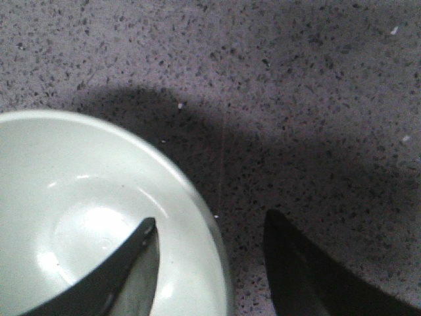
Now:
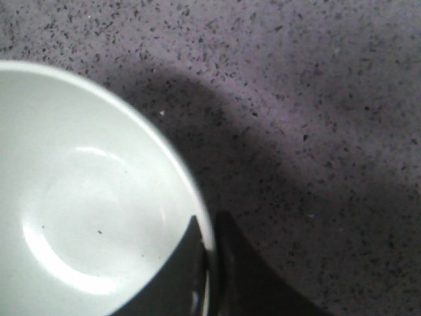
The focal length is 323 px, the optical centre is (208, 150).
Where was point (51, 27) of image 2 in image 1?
out of view
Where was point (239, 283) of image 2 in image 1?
on the gripper
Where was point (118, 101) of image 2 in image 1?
moved
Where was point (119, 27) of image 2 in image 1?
out of view
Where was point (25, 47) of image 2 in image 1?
out of view
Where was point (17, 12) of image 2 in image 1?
out of view
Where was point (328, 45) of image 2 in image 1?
out of view
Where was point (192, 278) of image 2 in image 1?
on the gripper
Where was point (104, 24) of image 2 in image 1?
out of view
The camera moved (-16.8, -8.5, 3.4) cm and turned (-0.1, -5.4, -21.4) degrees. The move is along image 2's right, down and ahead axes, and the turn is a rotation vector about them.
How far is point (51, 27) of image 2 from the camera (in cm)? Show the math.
Match in image 1: out of view, so can't triangulate
Depth ≈ 17.4 cm
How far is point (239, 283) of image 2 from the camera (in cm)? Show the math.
Match in image 1: it moves with the camera, so can't triangulate
Depth ≈ 7.2 cm
